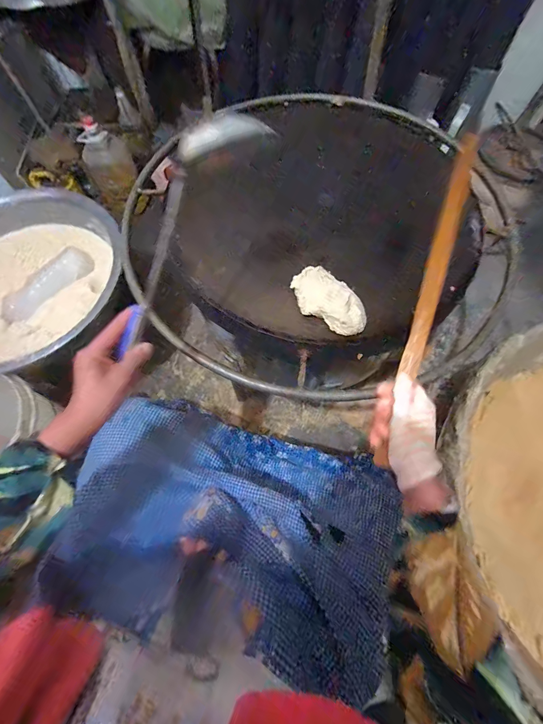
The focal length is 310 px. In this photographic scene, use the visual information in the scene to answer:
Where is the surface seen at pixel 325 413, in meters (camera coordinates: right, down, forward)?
(0.176, 0.169, 1.024)

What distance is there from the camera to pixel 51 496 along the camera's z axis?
0.330 meters

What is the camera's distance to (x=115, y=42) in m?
1.020

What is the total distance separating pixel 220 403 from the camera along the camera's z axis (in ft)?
3.395

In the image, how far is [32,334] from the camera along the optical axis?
2.644ft

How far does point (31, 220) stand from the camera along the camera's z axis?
0.935 meters

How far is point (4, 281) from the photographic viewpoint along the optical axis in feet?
2.724

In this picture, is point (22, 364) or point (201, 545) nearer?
point (201, 545)

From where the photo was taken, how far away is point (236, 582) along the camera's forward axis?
0.386 meters

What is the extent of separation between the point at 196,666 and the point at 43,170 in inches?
58.84

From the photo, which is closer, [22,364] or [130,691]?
[130,691]

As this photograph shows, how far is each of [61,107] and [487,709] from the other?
5.739 feet

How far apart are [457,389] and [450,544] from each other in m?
0.362

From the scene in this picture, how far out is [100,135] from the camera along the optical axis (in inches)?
43.56

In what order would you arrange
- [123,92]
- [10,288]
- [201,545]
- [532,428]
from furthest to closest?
[123,92] > [532,428] > [10,288] > [201,545]

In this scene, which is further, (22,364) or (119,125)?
(119,125)

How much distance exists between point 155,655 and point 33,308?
2.898ft

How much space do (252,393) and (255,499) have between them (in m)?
0.507

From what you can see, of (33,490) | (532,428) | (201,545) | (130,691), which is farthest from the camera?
(532,428)

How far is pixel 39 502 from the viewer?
0.322 m

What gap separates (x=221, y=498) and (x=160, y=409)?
0.219m

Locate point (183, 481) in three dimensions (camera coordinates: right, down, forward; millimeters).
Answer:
(-147, 199, 525)

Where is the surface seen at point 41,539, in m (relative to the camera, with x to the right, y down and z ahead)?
(-0.238, 0.184, 0.325)
